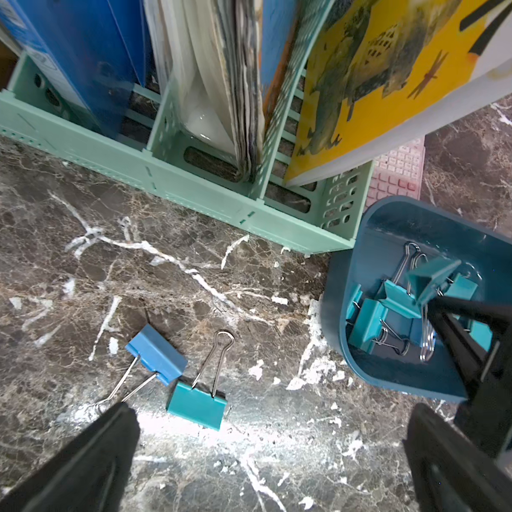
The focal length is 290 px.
Depth of the blue clip near (156, 355) from the viewer?
a) 0.382 meters
b) 0.161 meters
c) 0.248 meters
Answer: c
How far do the fingertips need to slide left or right to match up with the blue clip near (156, 355)?
a) left by 0.097 meters
b) right by 0.097 meters
Answer: a
